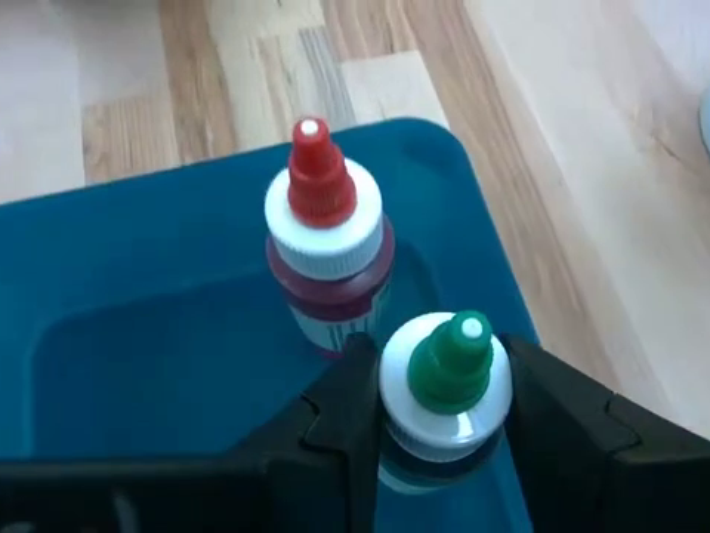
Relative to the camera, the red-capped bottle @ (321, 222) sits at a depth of 11 cm.
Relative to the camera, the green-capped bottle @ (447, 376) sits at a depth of 8 cm.
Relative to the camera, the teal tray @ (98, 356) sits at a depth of 20 cm.
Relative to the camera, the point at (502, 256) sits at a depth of 14 cm.
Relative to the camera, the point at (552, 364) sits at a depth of 8 cm.
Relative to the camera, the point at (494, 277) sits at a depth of 14 cm.
